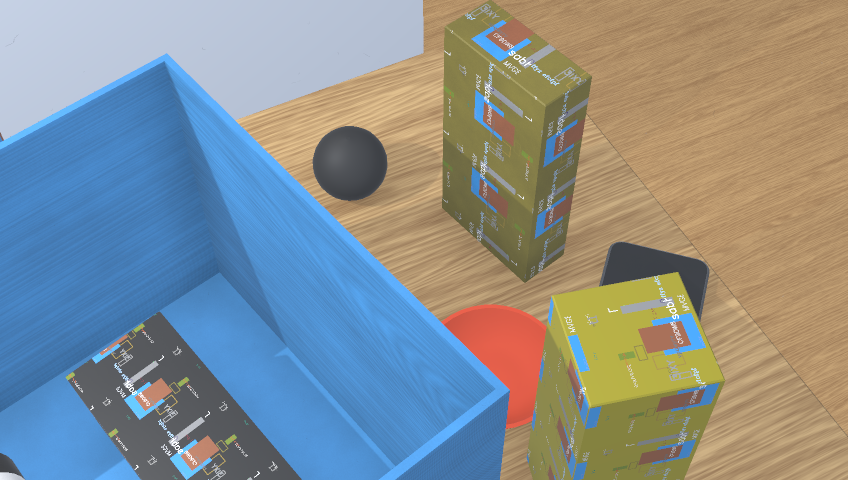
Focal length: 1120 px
how far is the ball near (350, 163) from the box near (510, 137) in real life
Reply in plain English.
Looks like 15.3 cm.
how far is the spot at pixel (89, 138) from the spot at pixel (575, 457) in real life
Reply in plain English.
Looks like 33.6 cm.
how far is the spot at pixel (157, 401) from the spot at pixel (349, 158) in real life
Reply in plain English.
Looks like 24.7 cm.
how far is the spot at pixel (560, 115) from the spot at pixel (313, 58) in real life
Reply in plain English.
Looks like 56.5 cm.
How far is the spot at pixel (349, 158) beyond the spot at pixel (575, 457) as seen from the camera? Reply in plain English.
Around 23.4 cm, I think.
